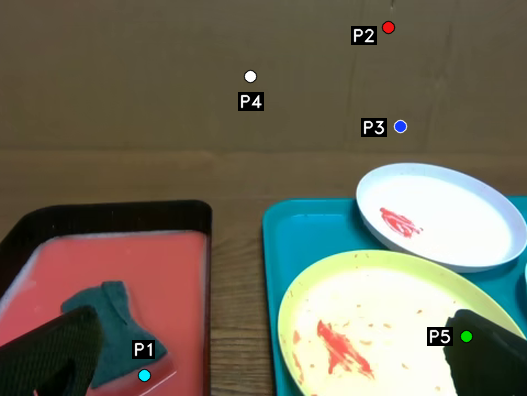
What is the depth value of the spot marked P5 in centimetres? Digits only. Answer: 8.5
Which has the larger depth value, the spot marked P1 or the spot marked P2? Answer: spot marked P2
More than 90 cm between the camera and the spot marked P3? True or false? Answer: False
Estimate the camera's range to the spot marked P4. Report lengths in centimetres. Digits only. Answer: 56.6
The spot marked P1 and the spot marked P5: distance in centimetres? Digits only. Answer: 23.7
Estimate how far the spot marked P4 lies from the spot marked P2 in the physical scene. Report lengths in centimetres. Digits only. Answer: 22.1
